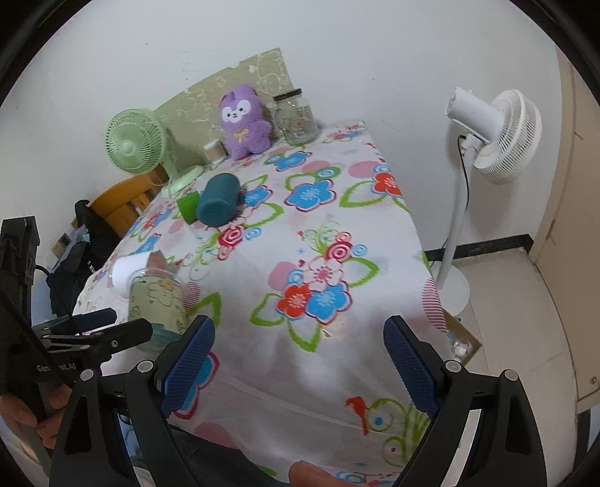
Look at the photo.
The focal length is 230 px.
Give the 3D distance separating the flowered table at <319, 225> and point <314, 423>.
21.8 cm
Report the depth value at point <390, 109>.
55.2 cm
Tell me the distance from the viewpoint to point <291, 262>.
25.3 cm
Now determine: the flowered table at <319, 225> or point <421, 302>, which is farther from the camera?
The flowered table at <319, 225>
please estimate depth for point <228, 129>
56.2 cm
